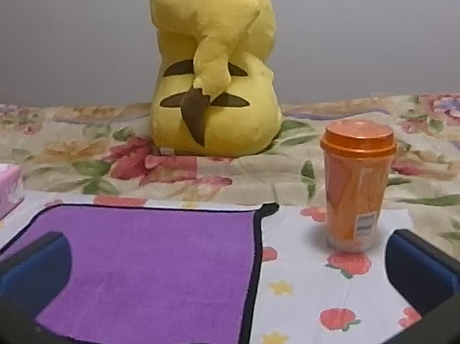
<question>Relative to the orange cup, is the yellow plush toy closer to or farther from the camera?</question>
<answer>Farther.</answer>
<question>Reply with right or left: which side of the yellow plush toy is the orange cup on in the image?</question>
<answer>Right.</answer>
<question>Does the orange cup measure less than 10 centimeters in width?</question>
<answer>Yes.</answer>
